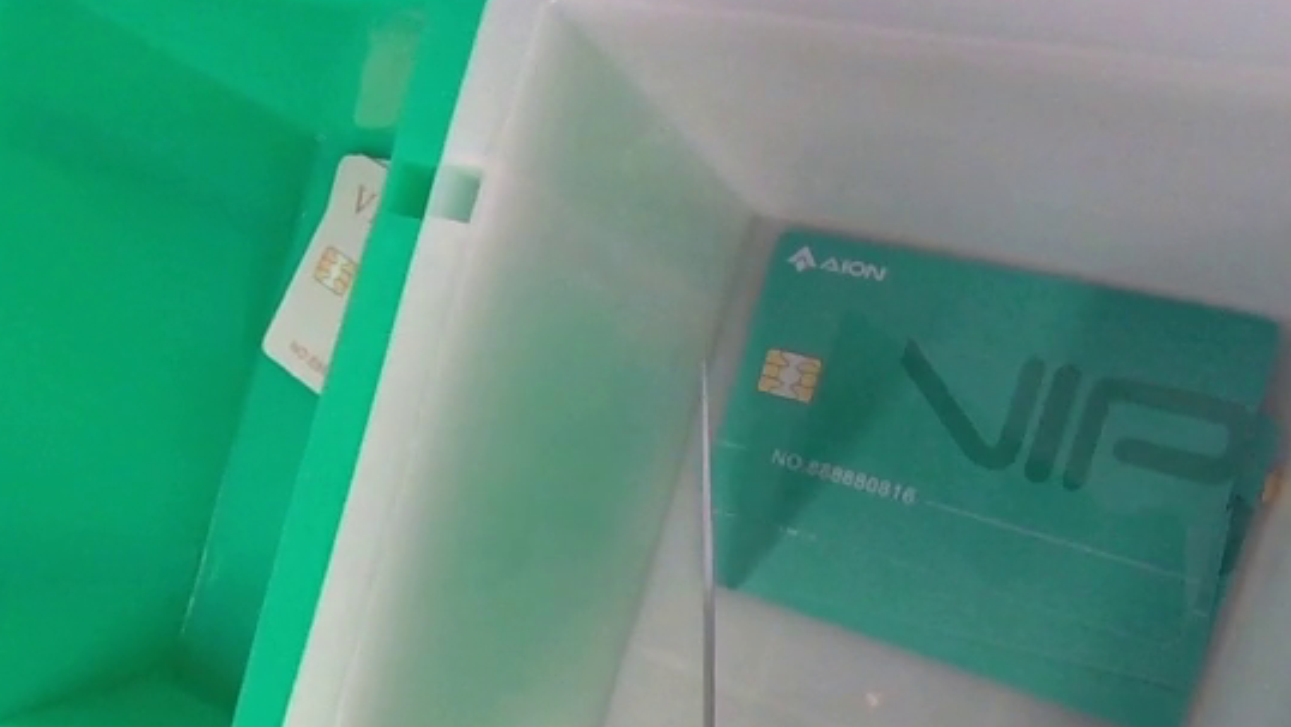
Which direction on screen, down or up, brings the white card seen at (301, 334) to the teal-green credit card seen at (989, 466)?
Down
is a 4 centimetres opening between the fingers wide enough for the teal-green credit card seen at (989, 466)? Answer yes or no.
No
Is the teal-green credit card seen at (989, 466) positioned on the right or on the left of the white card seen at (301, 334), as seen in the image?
Right
